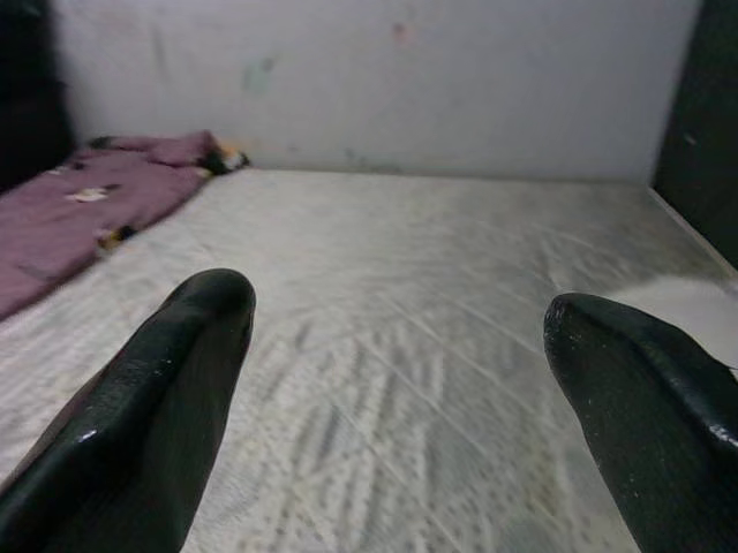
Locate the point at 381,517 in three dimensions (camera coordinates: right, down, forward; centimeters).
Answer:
(0.9, 23.3, 45.2)

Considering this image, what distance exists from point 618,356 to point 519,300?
29.38 inches

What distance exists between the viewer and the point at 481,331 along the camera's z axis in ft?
2.346

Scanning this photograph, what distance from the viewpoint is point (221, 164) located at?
1.420 m

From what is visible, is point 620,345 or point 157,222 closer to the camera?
point 620,345

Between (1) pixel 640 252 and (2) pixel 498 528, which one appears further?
(1) pixel 640 252

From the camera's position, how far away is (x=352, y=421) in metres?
0.561

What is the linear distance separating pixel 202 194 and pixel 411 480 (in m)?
1.046

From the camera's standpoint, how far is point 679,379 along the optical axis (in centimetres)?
6.4

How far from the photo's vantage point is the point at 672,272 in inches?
33.62

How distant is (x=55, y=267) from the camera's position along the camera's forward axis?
879mm

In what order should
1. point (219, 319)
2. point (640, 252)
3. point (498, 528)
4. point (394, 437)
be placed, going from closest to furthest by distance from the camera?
point (219, 319), point (498, 528), point (394, 437), point (640, 252)

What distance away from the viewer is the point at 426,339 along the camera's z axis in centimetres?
69.9

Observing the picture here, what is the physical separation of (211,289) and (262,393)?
55.0cm

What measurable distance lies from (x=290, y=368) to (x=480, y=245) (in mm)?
499

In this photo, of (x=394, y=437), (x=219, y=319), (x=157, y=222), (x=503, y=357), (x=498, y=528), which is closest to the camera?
(x=219, y=319)

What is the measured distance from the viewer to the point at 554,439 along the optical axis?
535mm

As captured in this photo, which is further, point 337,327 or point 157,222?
point 157,222

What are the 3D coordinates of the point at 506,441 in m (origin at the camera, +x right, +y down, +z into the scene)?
(0.153, 0.188, 0.532)

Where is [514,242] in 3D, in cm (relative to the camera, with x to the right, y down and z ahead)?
(29.8, -7.1, 97.9)

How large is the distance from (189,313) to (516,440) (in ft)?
1.730

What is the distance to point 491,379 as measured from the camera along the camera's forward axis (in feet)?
2.042
